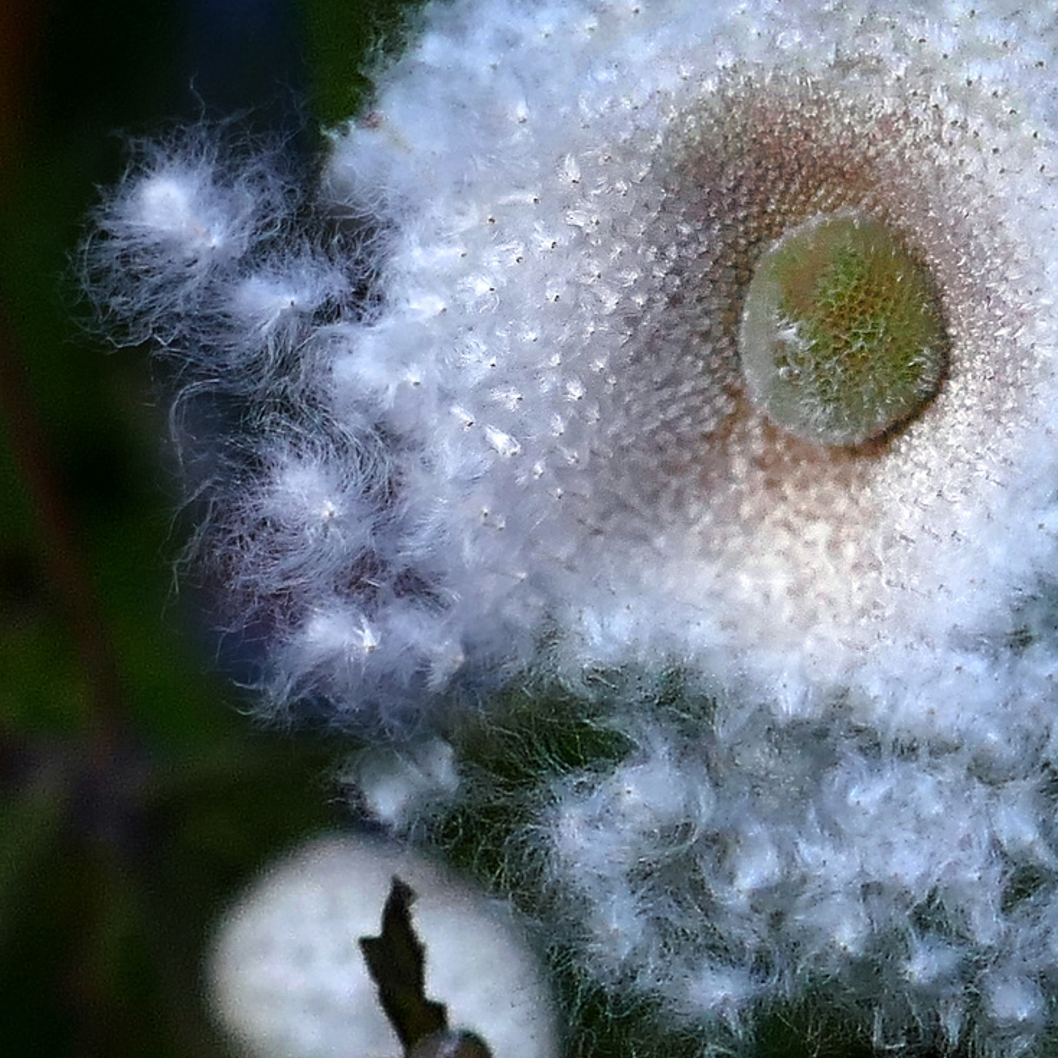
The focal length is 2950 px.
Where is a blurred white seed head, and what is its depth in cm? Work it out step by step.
Location: (338, 1006)
Edges: (209, 954), (555, 1038)
Size in pixels = √((555 − 209)² + (1038 − 954)²) = 356 px
Actual size ≈ 1.2 cm
Distance from the camera = focal length × actual size ÷ size in pixels = 2950 × 1.2 ÷ 356 = 9.9 cm
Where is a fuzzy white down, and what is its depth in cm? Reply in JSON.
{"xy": [750, 559], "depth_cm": 8.5}
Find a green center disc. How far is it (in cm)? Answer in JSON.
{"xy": [841, 332], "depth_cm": 8.4}
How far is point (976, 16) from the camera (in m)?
0.084
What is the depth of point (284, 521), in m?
0.081
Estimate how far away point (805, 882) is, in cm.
8.0
